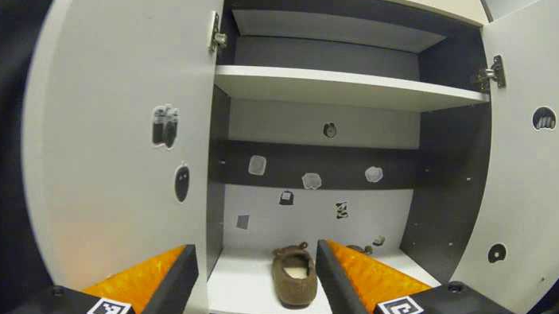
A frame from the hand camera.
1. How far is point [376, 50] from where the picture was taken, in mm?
roughly 581 mm
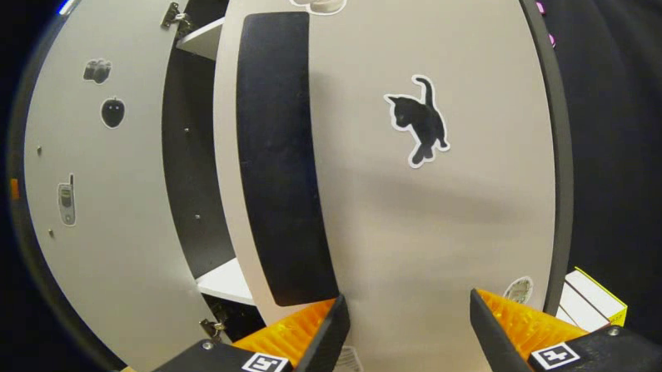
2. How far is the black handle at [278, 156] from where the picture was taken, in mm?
roughly 134 mm
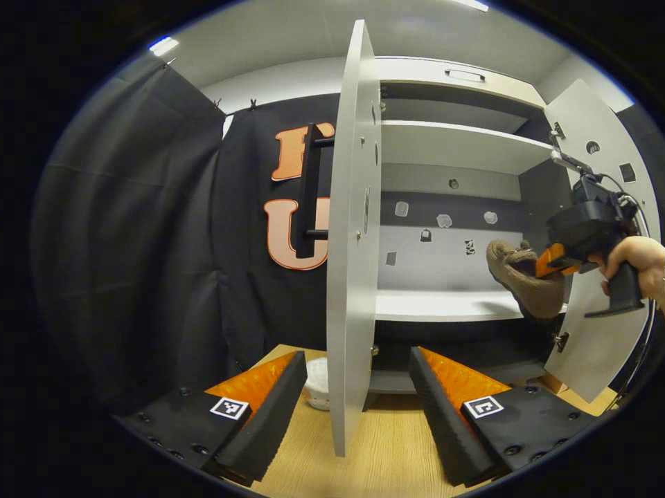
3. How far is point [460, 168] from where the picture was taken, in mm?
roughly 588 mm
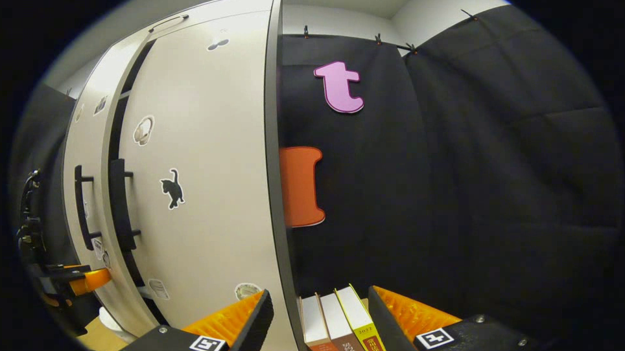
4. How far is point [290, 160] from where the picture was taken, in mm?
roughly 662 mm
